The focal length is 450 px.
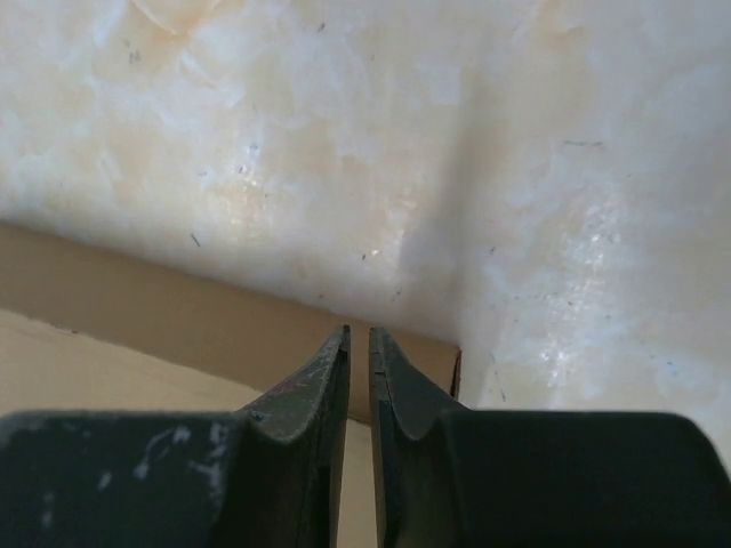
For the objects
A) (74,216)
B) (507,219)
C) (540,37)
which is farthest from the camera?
(74,216)

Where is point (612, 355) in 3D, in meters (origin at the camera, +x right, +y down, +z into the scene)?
(0.099, 0.031, 0.178)

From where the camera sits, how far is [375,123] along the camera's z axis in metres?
0.174

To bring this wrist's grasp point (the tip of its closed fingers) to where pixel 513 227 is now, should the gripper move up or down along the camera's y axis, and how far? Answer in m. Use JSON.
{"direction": "up", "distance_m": 0.039}

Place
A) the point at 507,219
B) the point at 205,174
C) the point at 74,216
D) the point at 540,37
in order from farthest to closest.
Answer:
the point at 74,216, the point at 205,174, the point at 507,219, the point at 540,37

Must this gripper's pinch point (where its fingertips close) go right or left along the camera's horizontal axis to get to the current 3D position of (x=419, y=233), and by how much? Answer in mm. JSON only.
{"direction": "right", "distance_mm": 26}

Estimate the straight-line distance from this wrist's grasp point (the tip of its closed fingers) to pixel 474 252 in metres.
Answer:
0.064

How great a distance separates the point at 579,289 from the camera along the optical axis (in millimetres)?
173

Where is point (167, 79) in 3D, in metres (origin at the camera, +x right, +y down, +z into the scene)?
(-0.085, -0.085, 0.191)

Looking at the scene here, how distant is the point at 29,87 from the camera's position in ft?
0.692

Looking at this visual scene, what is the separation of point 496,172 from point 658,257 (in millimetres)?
66

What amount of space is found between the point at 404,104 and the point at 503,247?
0.067 meters

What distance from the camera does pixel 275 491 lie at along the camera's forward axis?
4.8 centimetres

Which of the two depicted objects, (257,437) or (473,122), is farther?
(473,122)

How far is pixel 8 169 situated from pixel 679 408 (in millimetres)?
335

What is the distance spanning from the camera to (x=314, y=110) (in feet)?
0.584

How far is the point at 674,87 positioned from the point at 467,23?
71 mm

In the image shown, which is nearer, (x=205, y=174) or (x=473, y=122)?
(x=473, y=122)

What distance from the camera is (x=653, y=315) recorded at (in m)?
0.169

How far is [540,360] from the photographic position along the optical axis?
18.7 centimetres

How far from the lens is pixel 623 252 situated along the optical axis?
16.5 cm

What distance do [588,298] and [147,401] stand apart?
0.573 ft

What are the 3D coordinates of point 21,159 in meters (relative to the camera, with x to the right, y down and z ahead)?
(-0.176, -0.061, 0.227)

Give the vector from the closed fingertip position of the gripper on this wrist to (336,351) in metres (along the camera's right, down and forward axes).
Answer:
(-0.004, -0.001, -0.032)

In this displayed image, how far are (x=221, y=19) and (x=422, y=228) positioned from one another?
115 millimetres

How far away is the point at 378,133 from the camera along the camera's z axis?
17.4cm

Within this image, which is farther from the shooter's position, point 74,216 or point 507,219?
point 74,216
